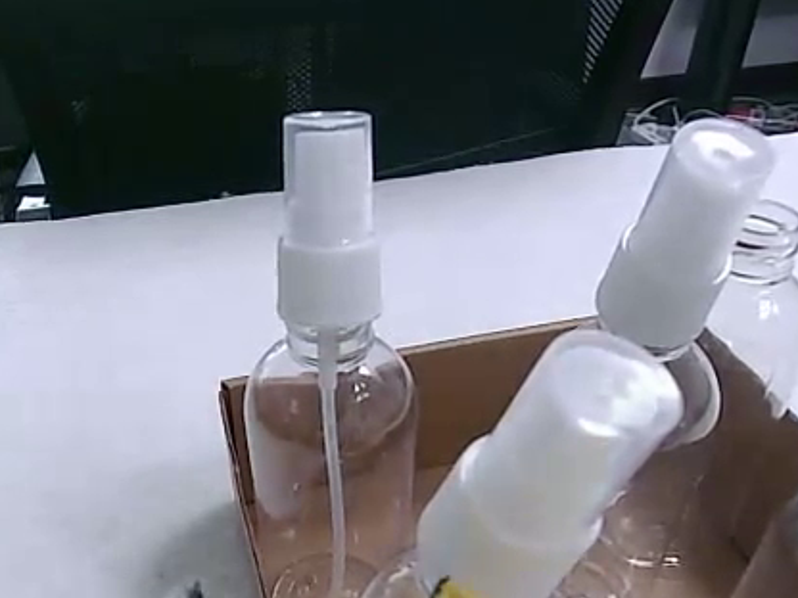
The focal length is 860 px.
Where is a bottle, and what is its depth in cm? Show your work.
Position in the image: (332, 391)
Endpoints: (250, 382), (413, 382)
Apparent span = 413 - 250 = 163 px
Physical span ≈ 4.1 cm
Distance = focal length × physical span / apparent span = 860 × 4.1 / 163 = 21.6 cm
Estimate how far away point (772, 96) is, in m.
2.261
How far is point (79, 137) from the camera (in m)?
0.651
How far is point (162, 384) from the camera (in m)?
0.369
